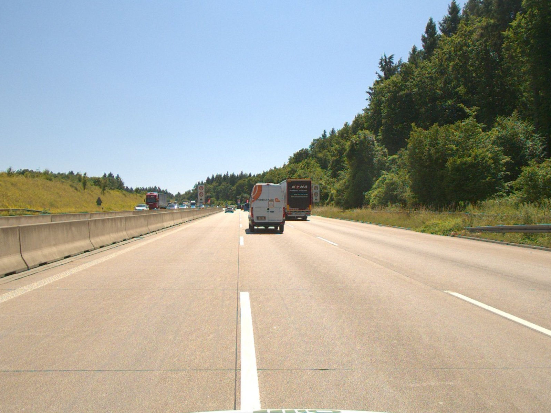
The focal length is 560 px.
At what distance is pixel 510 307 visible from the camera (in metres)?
8.44

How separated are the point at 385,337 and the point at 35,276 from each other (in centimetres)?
828

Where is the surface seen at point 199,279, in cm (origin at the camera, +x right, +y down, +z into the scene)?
(-153, 142, 1125)

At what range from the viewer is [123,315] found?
758cm

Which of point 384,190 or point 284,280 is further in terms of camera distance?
point 384,190

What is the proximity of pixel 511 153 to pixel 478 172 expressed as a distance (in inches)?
525

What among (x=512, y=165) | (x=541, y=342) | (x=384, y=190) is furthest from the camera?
(x=384, y=190)

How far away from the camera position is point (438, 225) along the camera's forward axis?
31.7 metres

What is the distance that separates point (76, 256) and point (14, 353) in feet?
37.4

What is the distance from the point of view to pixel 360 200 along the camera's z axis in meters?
71.5

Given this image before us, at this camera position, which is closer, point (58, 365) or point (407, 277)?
point (58, 365)

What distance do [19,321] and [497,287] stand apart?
26.9 feet

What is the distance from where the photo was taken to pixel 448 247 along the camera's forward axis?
20390mm

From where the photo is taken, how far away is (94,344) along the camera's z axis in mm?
6014

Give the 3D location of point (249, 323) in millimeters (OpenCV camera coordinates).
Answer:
(-345, 1488, 7434)

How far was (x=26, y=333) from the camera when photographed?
21.4 feet

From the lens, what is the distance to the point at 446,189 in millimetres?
41555

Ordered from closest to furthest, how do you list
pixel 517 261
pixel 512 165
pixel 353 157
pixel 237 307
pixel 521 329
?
1. pixel 521 329
2. pixel 237 307
3. pixel 517 261
4. pixel 512 165
5. pixel 353 157

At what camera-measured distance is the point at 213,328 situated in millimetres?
6873

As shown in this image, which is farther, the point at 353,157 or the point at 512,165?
the point at 353,157

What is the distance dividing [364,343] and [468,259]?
419 inches

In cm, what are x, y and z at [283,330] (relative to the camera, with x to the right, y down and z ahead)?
(9, 145, 683)

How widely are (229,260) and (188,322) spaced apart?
831 centimetres
